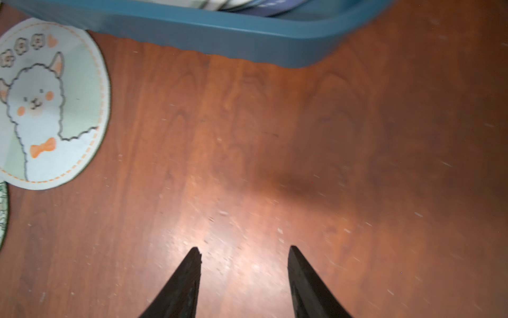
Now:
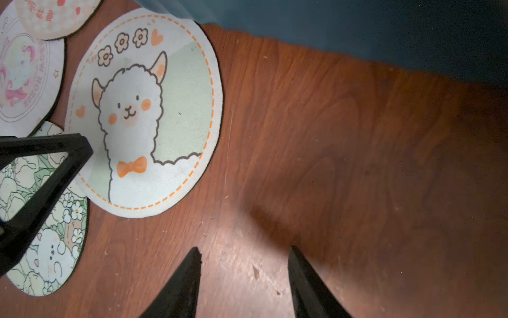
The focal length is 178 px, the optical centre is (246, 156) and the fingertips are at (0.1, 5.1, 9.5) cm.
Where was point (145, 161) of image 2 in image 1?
[54, 141]
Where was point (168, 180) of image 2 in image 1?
[75, 152]
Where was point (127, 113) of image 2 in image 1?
[34, 105]
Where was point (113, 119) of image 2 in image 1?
[22, 111]
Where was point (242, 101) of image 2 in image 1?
[123, 84]
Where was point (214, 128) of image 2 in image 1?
[105, 106]
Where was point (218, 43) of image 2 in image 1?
[102, 43]
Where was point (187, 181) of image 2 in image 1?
[89, 149]
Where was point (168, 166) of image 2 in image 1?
[74, 141]
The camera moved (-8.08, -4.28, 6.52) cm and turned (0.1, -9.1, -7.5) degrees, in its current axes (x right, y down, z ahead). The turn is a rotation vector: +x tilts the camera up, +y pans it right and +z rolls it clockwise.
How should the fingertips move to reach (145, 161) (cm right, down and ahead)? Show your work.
Match in image 1: (54, 141)
Lens distortion: small
Corrected for the turn = (54, 141) rotated by (-0.1, 9.1, 7.5) degrees = (109, 123)
Disparity in y = 123 - 161 = -38 px
Pixels from centre = 123 - 156 = -33 px
Depth = (focal length · move down - pixels from centre · move ahead) / disparity = (178 · (-4.28) - (-33) · 6.52) / (-38) = (-761.84 - (-215.16)) / (-38) = -546.68 / (-38) = 14.4 cm
Right of the camera = (x - centre x) · depth / focal length = (145 - 246) · 14.4 / 178 = -8.2 cm
Down from the camera = (y - centre y) · depth / focal length = (161 - 156) · 14.4 / 178 = 0.4 cm
Offset = (right, down, depth) - fingertips = (-8.2, 0.4, 14.4) - (0.1, 5.1, 9.5) = (-8.3, -4.7, 4.9) cm
Between the fingers? no
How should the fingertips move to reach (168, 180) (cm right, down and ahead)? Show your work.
Match in image 1: (75, 152)
Lens distortion: small
Corrected for the turn = (75, 152) rotated by (-0.1, 9.1, 7.5) degrees = (124, 135)
Disparity in y = 135 - 180 = -45 px
Pixels from centre = 135 - 156 = -21 px
Depth = (focal length · move down - pixels from centre · move ahead) / disparity = (178 · (-4.28) - (-21) · 6.52) / (-45) = (-761.84 - (-136.92)) / (-45) = -624.92 / (-45) = 13.9 cm
Right of the camera ≈ -6.0 cm
Down from the camera ≈ 1.7 cm
Offset = (right, down, depth) - fingertips = (-6.0, 1.7, 13.9) - (0.1, 5.1, 9.5) = (-6.1, -3.4, 4.4) cm
Between the fingers? no
